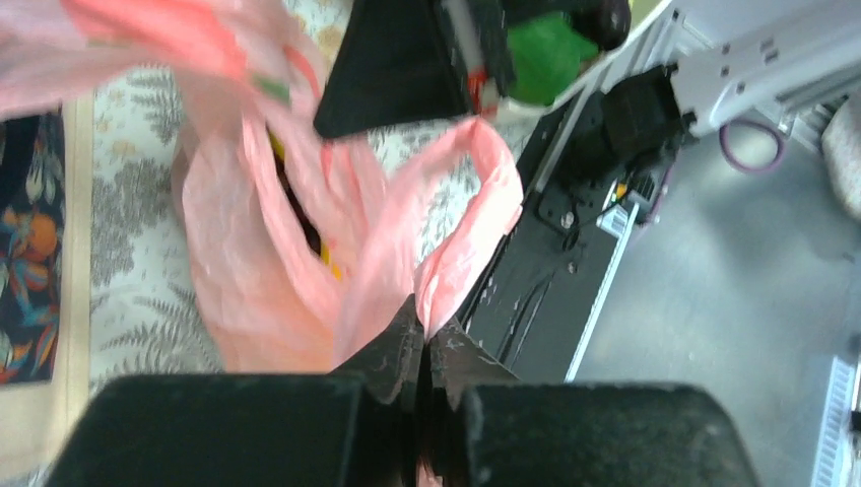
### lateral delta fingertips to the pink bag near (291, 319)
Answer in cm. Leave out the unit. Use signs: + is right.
-7.3

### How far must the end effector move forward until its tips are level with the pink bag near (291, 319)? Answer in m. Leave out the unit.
0.039

